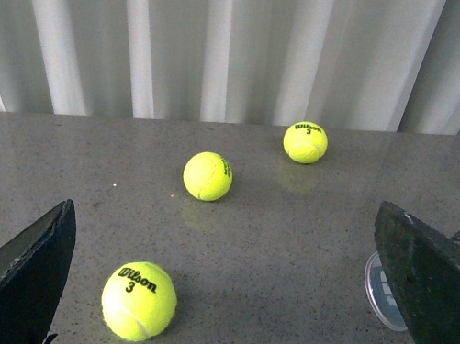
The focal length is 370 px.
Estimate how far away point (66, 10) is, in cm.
60.4
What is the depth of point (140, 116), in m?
0.72
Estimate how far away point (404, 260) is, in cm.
8.7
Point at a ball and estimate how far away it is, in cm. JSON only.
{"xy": [139, 296], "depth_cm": 31.4}
